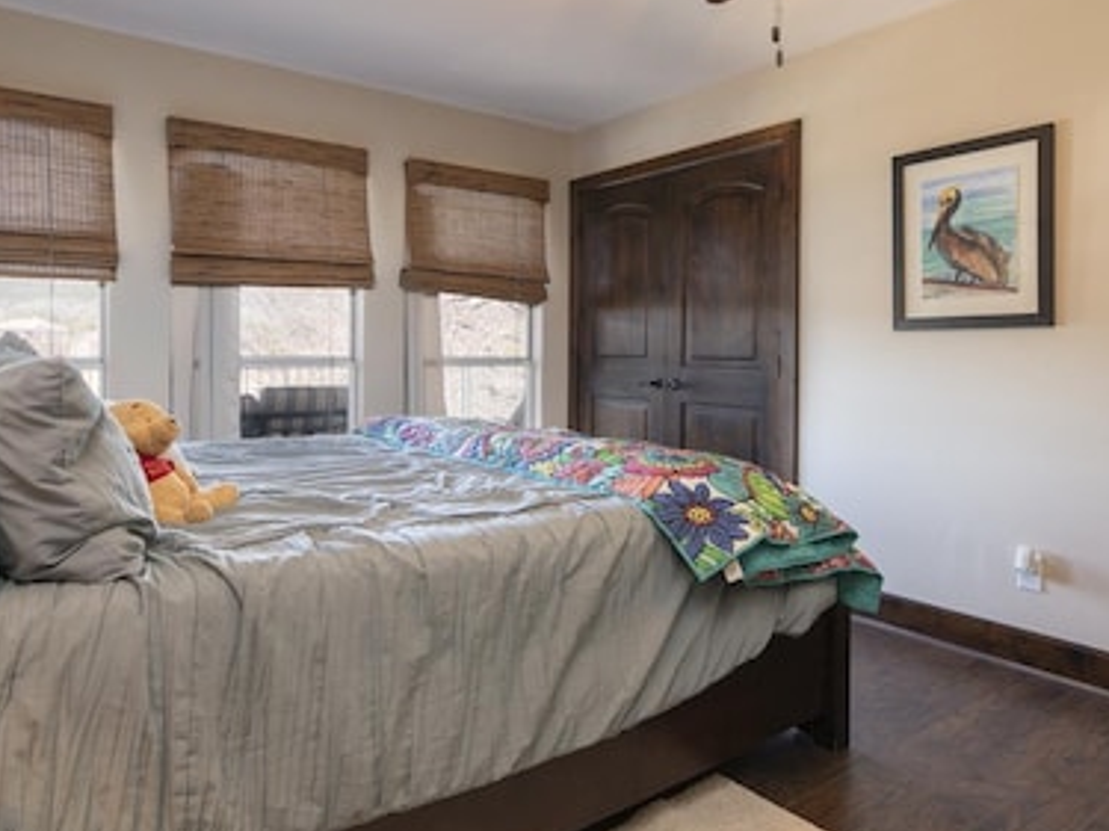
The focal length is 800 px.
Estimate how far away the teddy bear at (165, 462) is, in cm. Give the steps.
Endpoints: (142, 399), (195, 524)
Physical span ≈ 30.8 cm
Apparent span = sqrt((195 - 142)^2 + (524 - 399)^2) = 136 px
Distance = focal length * physical span / apparent span = 800 * 30.8 / 136 = 181.2 cm
